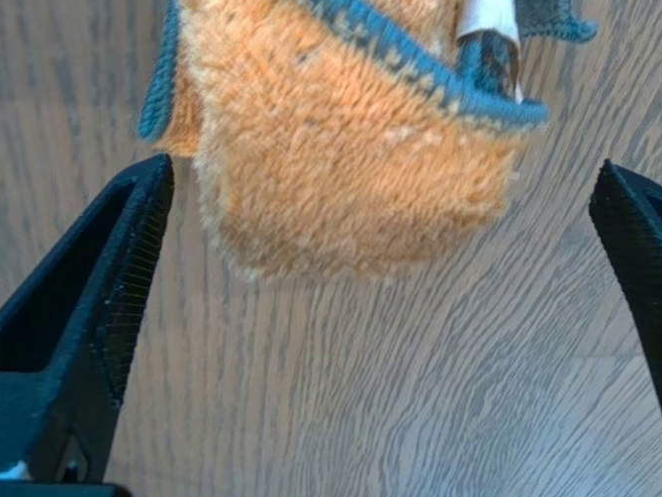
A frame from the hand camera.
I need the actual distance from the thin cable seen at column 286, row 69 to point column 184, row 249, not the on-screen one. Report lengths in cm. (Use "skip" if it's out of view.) skip
I want to know how far point column 635, row 43 is from the camera. Report lengths in cm. Roughly 18.6 cm from the viewpoint.
Give the pixel coordinates of the cloth. (Use "skip" if it's out of view.) column 334, row 140
farther from camera: point column 362, row 253 than point column 594, row 36? no
